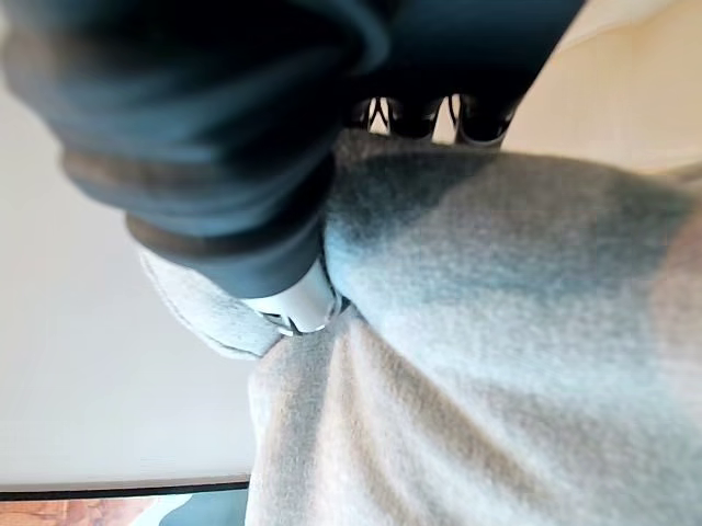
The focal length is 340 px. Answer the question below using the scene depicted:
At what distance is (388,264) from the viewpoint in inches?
3.49

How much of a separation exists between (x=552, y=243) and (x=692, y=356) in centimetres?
3.6

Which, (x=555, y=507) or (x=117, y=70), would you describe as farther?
(x=555, y=507)

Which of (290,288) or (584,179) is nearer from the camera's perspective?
(584,179)

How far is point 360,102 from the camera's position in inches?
3.05

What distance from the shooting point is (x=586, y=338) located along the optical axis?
7.7 centimetres

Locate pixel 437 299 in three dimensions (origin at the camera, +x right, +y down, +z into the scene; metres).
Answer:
(0.025, 0.005, 0.085)

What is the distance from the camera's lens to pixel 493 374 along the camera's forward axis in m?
0.08

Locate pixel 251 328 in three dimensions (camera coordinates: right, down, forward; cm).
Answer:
(-2.8, 1.7, 11.8)

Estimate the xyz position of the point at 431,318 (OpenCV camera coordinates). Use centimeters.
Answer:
(2.4, 1.0, 8.6)

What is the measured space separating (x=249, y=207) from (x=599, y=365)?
81 mm

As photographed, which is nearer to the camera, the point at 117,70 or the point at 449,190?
the point at 117,70

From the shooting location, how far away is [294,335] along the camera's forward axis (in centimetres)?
11.6

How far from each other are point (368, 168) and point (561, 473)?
8.3 centimetres

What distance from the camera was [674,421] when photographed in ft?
0.23

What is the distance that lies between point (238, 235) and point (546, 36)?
6.7cm

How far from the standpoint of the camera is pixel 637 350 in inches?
2.93

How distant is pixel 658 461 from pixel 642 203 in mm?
55

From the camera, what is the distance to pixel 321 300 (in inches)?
4.18

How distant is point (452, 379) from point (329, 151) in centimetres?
6.2

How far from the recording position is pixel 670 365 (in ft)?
0.24
